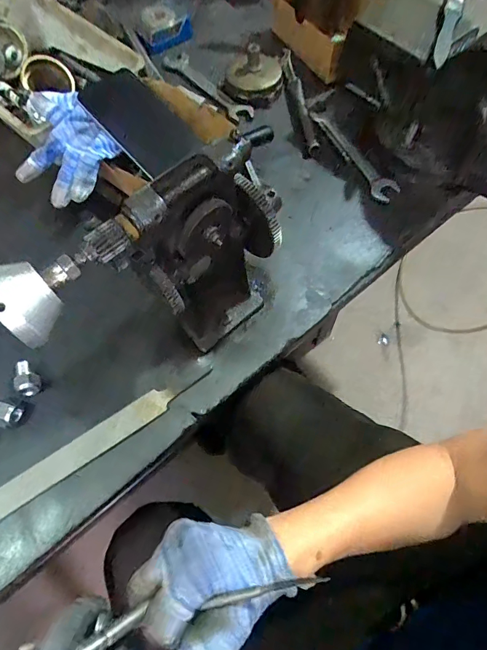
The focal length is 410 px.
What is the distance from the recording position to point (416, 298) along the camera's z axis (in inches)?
47.63

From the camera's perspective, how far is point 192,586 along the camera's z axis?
0.845ft

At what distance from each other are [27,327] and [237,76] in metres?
0.466

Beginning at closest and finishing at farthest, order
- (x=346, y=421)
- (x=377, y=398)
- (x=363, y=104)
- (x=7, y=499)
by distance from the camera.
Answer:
(x=7, y=499), (x=346, y=421), (x=363, y=104), (x=377, y=398)

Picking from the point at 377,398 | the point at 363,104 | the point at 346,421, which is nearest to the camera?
the point at 346,421

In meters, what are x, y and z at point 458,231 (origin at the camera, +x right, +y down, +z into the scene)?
(0.520, -0.227, 1.001)

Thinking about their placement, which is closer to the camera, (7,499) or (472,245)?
(7,499)

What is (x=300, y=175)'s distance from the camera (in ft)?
1.712

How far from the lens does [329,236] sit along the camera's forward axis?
0.469m

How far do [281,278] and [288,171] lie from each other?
0.171 meters

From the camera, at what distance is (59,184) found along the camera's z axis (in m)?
0.458

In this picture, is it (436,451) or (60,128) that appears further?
(60,128)

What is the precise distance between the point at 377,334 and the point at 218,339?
722 millimetres

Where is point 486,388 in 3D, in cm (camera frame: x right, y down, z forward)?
(58.0, 15.2, 98.7)

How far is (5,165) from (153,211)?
38.8cm

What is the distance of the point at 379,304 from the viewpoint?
1.029m

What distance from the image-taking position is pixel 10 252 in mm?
560

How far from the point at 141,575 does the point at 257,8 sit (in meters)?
0.749

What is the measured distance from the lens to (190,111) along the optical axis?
1.635 feet

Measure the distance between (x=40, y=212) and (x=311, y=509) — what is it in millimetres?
492

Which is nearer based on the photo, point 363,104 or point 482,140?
point 482,140

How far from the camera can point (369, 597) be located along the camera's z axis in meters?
0.381

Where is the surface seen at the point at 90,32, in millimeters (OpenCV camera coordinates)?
(-196, -373, 529)
